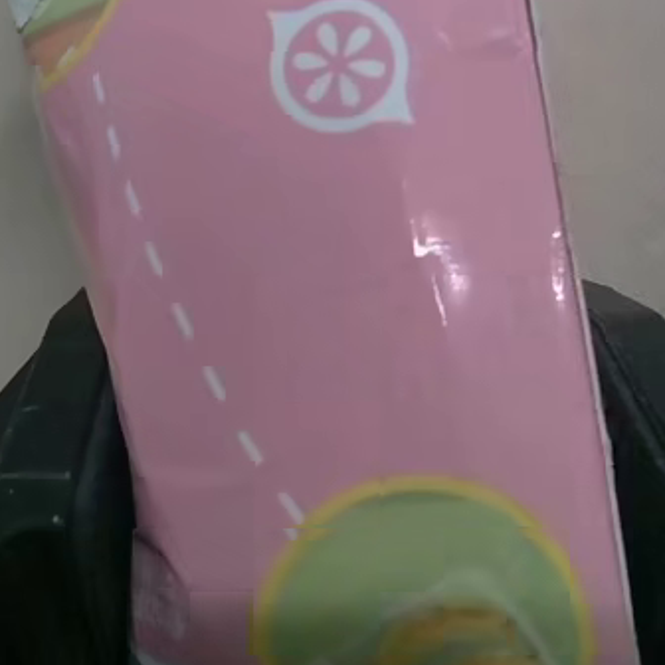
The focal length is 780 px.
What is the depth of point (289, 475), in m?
0.06
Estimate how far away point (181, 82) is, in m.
0.07
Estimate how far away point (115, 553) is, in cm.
6.4
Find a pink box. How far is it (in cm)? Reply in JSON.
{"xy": [315, 262], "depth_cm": 6.1}
